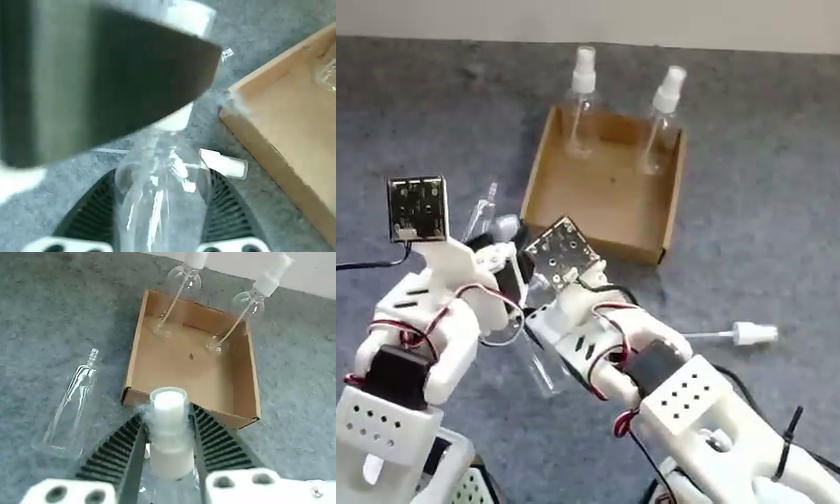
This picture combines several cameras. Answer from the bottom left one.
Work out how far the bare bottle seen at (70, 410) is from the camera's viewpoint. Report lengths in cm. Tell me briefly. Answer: It's about 23.7 cm away.
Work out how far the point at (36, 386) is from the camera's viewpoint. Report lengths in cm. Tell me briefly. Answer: It's about 23.8 cm away.
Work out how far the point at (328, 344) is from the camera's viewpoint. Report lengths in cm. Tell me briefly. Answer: It's about 40.6 cm away.
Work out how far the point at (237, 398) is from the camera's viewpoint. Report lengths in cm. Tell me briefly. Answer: It's about 29.5 cm away.
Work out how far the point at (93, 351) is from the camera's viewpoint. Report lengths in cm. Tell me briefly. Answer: It's about 27.3 cm away.
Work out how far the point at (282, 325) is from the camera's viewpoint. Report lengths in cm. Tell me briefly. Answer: It's about 39.2 cm away.
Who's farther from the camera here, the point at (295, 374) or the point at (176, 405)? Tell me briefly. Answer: Looks like the point at (295, 374).
